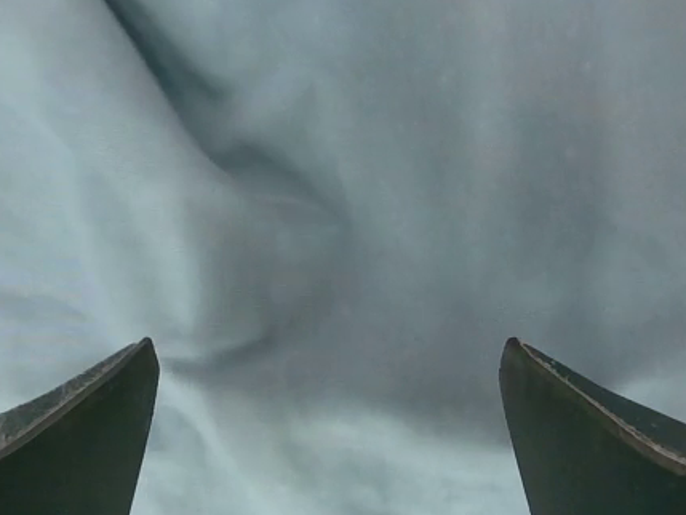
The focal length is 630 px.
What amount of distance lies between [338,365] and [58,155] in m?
0.12

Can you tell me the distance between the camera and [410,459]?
0.20 m

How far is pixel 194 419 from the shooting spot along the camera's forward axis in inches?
8.39

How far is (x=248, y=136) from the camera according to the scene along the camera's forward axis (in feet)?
0.65

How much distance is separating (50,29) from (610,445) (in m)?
0.20

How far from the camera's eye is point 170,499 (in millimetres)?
219

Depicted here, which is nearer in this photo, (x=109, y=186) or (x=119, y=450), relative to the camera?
(x=119, y=450)

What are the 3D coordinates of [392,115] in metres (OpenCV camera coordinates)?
(0.015, -0.043, 0.192)

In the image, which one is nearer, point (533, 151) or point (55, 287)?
point (533, 151)

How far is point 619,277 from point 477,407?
59 millimetres

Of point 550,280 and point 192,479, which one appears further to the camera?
point 192,479

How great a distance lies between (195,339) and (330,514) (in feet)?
0.25

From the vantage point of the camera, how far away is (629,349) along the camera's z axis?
0.19 meters

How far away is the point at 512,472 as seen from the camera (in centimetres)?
19.9

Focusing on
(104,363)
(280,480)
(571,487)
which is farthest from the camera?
(280,480)

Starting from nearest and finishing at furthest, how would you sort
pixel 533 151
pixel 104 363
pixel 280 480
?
1. pixel 104 363
2. pixel 533 151
3. pixel 280 480

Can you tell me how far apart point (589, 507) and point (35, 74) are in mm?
203

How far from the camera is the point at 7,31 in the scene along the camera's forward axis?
8.12 inches

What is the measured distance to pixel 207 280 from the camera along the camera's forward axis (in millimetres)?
206

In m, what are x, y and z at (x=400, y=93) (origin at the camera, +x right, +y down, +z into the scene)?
(0.017, -0.049, 0.191)

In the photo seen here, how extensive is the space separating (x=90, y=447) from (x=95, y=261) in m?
0.12

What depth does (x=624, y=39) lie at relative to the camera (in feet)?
0.59

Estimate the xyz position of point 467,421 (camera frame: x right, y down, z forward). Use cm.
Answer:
(4.0, 5.3, 20.0)
